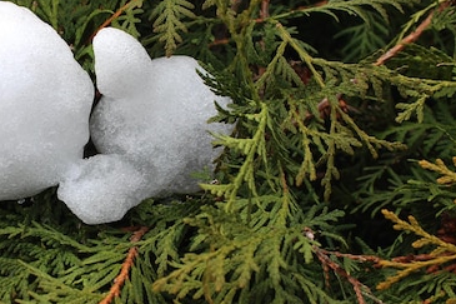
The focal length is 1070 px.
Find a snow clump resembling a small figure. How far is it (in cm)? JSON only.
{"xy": [40, 109], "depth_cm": 36.8}
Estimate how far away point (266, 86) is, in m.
0.39
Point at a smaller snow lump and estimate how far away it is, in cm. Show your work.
Pixel: (144, 129)
Opposite edges: (109, 222), (174, 56)
Apparent size = √((174 - 109)² + (222 - 56)²) = 178 px
Physical size ≈ 6.3 cm
Distance = focal length · physical size / apparent size = 1070 · 6.3 / 178 = 37.9 cm
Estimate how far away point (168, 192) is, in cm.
39.1
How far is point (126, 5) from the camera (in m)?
0.40
